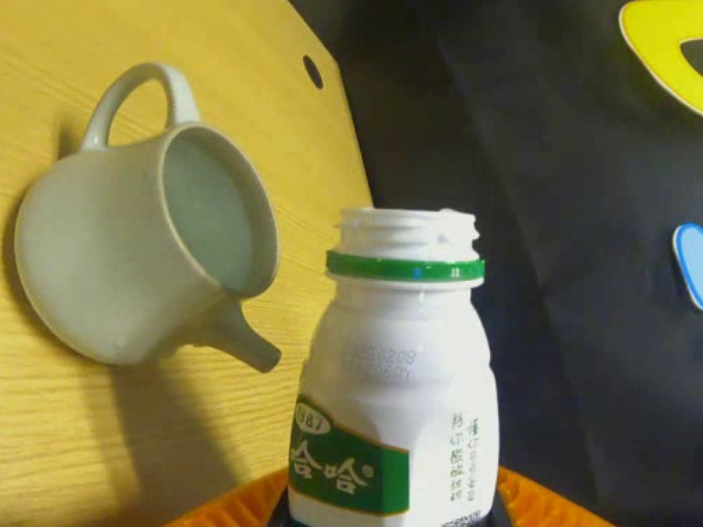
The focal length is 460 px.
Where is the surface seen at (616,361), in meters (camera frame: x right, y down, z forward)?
(0.288, 0.120, 0.410)

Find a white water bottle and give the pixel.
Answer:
(395,399)

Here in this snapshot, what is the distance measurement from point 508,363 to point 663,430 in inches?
8.28

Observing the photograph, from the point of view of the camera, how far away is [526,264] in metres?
0.47

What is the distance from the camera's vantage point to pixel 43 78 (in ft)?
0.43

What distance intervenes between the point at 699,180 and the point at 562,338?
10.93 inches

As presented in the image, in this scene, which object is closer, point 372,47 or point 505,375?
point 505,375

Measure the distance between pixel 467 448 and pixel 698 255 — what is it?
46.7cm

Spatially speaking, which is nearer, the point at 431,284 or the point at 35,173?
the point at 431,284

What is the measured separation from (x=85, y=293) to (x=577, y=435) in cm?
49.4

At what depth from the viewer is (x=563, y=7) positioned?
498 mm

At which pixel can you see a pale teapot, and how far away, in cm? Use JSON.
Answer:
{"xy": [140, 252], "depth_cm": 9.5}

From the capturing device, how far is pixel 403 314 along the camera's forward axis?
96 mm

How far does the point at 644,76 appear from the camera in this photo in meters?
0.44

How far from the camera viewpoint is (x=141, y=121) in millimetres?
188

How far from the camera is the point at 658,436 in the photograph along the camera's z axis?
1.220ft

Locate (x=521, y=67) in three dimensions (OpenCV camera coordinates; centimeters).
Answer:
(22.1, -30.4, 51.2)

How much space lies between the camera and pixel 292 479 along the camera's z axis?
105 mm

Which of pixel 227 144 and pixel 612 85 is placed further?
pixel 612 85
